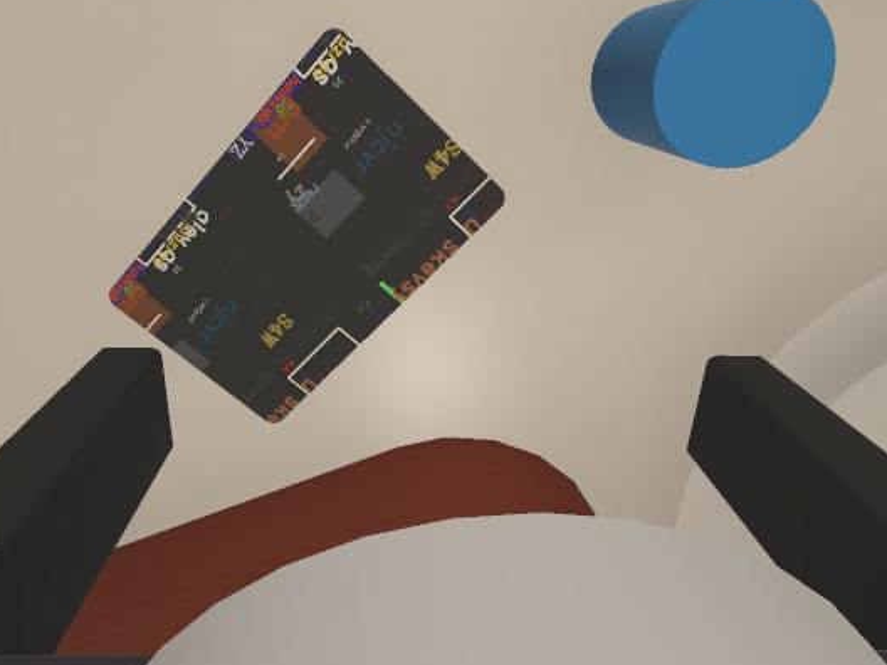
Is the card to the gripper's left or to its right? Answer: left
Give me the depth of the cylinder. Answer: 0.090 m
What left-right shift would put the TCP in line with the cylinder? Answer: right: 0.044 m
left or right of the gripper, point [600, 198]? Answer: right
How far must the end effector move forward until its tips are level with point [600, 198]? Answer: 0.036 m
